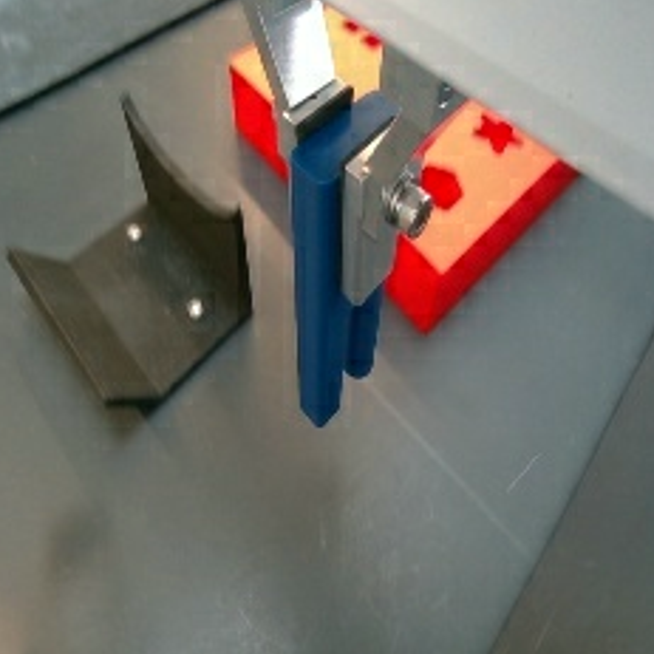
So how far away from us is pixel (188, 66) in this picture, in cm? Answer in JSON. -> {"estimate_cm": 44.7}
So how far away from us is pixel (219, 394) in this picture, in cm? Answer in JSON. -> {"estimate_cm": 28.3}
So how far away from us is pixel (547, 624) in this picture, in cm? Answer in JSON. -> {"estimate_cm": 21.0}
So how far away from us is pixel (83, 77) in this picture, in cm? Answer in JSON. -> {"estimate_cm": 43.3}
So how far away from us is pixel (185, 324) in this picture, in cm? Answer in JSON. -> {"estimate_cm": 29.8}
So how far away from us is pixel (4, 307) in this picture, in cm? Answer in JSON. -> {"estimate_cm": 30.6}
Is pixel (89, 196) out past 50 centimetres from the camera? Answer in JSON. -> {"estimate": false}
